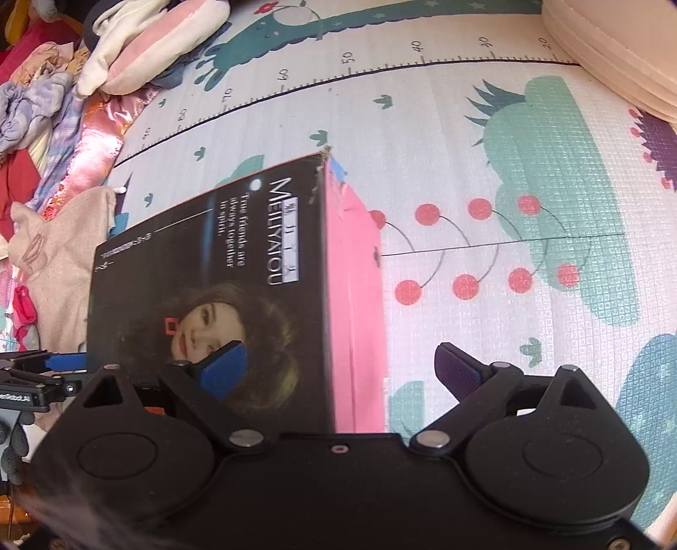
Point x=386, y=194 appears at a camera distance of 30.3 centimeters.
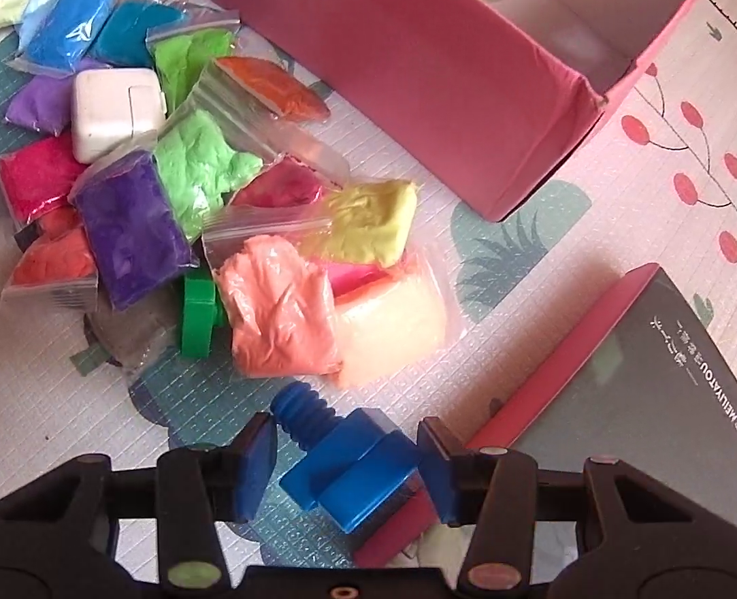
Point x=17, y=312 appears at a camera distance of 19.9 centimeters.
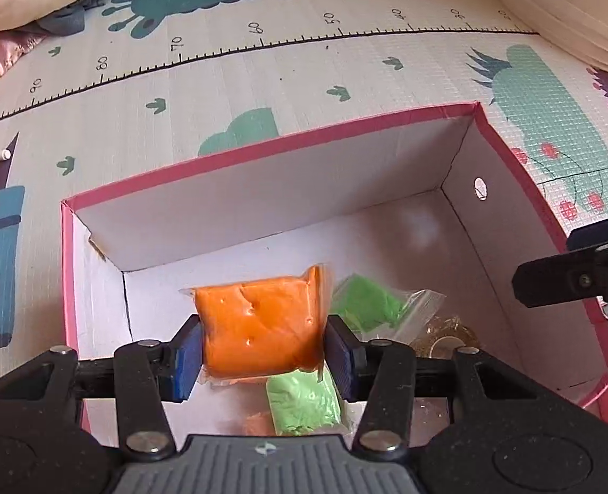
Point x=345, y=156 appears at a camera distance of 25.1 centimeters.
